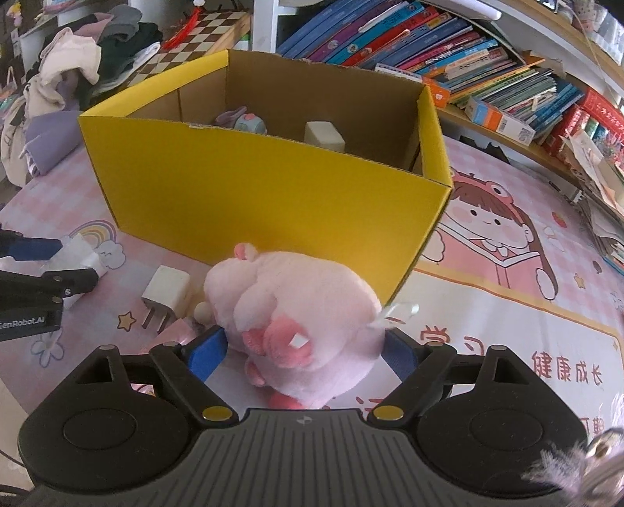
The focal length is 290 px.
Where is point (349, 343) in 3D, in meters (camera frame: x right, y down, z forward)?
(0.017, 0.031, 0.103)

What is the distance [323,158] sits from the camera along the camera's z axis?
0.12m

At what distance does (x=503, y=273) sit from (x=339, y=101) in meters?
0.25

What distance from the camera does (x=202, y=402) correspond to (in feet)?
0.19

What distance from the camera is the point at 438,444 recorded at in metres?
0.04

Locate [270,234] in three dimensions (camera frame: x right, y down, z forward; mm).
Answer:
(-18, -14, 166)

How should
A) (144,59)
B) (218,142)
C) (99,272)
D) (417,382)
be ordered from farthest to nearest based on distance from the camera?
(144,59) > (99,272) > (218,142) > (417,382)

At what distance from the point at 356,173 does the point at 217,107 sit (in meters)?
0.27

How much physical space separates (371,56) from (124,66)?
47.1cm

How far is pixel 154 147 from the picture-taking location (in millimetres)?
141

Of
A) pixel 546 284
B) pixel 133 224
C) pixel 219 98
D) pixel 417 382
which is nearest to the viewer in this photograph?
pixel 417 382

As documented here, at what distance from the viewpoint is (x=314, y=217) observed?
14.6 centimetres

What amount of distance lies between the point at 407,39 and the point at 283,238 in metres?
0.51

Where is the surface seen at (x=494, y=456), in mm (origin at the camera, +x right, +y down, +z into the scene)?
(37, 38, 37)

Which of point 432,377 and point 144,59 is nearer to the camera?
point 432,377

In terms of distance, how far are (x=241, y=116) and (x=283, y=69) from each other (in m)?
0.07

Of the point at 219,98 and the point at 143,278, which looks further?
the point at 219,98

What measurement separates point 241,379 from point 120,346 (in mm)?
89

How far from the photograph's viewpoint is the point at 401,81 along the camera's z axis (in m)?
0.24

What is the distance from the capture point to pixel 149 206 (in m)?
0.18

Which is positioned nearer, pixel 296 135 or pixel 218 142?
pixel 218 142

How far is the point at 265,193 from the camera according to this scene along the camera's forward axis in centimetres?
14.4

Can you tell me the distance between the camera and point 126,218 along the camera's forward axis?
21.1 centimetres
